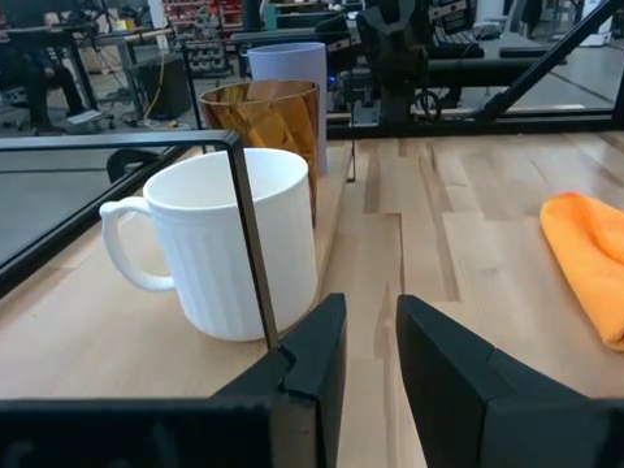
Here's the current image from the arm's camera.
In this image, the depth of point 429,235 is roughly 0.389 m.
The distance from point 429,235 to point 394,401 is 0.195 m.
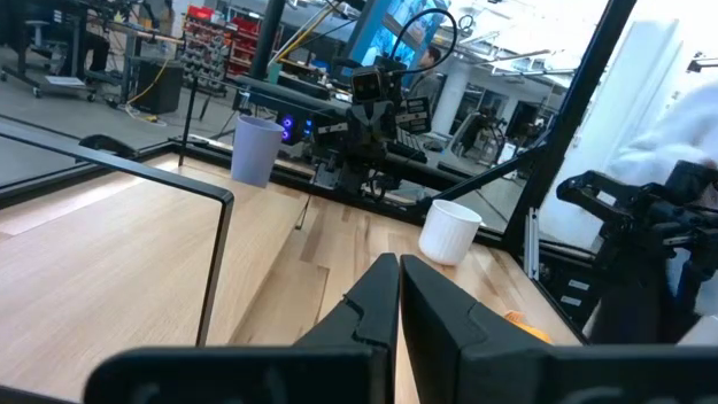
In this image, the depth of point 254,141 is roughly 0.600 m.
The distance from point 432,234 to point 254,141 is 0.331 m.
